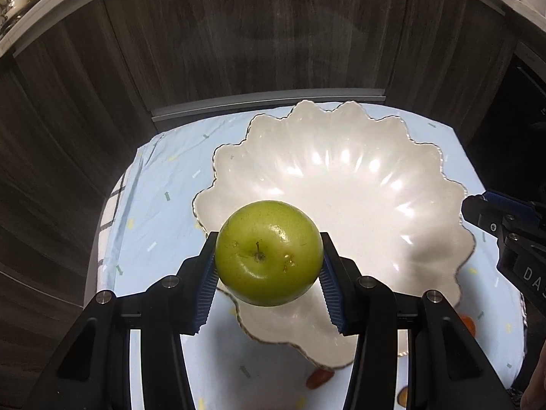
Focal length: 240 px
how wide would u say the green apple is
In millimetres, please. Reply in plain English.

Somewhere near 45 millimetres.

